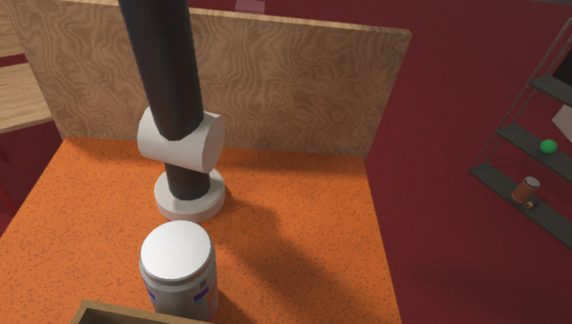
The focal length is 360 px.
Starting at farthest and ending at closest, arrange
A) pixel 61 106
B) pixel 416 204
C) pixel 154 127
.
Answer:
pixel 416 204 → pixel 61 106 → pixel 154 127

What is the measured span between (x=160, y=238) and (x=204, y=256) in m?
0.058

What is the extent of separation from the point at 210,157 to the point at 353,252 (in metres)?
0.286

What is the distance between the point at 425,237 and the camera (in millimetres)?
1660

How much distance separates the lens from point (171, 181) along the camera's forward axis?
0.575 m

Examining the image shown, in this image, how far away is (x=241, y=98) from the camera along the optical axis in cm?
66.7

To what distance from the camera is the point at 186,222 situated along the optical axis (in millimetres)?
436

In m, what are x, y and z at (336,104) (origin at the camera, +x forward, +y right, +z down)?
(0.680, 0.097, -0.109)

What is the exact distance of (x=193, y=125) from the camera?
1.616ft

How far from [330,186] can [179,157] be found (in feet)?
1.027

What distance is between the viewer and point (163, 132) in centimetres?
49.3

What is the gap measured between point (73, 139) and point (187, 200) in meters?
0.312

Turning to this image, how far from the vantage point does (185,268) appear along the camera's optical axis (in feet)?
1.290

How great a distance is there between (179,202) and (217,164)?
14.2cm

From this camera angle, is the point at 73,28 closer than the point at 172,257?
No

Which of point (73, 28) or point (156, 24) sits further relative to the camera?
point (73, 28)

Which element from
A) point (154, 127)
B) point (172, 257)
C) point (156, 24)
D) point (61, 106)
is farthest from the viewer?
point (61, 106)

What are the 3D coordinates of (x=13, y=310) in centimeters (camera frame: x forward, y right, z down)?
(48.1, -36.9, 20.0)

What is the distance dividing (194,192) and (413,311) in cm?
117.0

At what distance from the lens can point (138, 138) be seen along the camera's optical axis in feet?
1.668

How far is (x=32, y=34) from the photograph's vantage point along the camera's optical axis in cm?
57.5

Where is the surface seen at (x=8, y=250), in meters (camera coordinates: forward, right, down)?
(0.541, -0.421, 0.134)

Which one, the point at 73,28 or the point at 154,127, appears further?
the point at 73,28
